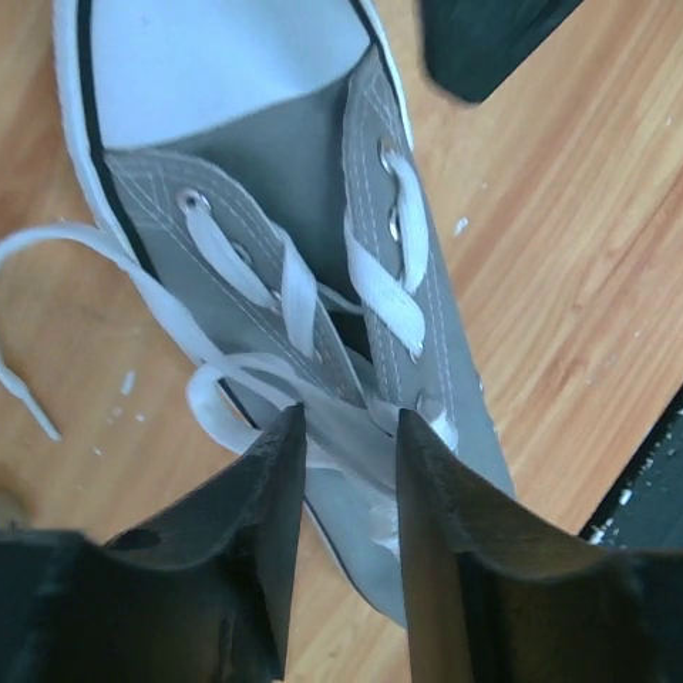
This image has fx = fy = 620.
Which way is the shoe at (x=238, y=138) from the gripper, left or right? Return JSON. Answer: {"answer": "left"}
